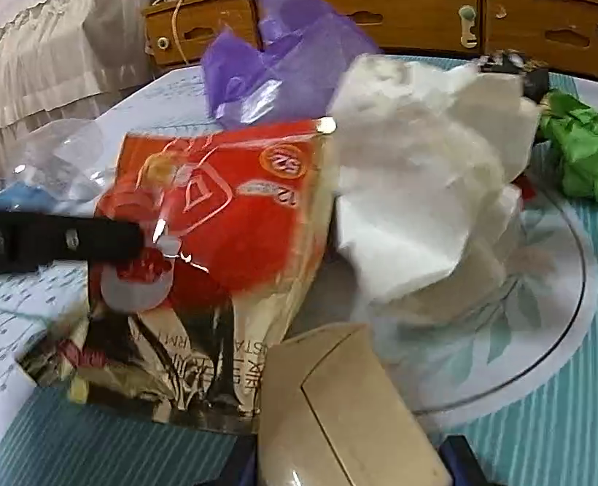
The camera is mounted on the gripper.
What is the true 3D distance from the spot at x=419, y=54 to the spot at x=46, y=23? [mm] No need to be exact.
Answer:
Roughly 1091 mm in a straight line.
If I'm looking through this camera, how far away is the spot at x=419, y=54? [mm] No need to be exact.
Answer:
I'd say 851 mm.
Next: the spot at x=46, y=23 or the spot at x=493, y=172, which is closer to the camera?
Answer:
The spot at x=493, y=172 is nearer.
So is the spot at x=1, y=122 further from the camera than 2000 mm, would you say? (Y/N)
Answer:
N
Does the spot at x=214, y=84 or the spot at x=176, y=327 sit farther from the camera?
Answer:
The spot at x=214, y=84.
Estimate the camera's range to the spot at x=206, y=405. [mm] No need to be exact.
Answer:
The spot at x=206, y=405 sits about 139 mm away.
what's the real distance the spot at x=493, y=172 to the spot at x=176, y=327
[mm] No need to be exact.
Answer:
Looks like 117 mm.
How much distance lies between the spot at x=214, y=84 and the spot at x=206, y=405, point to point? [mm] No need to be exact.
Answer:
Best guess: 195 mm.
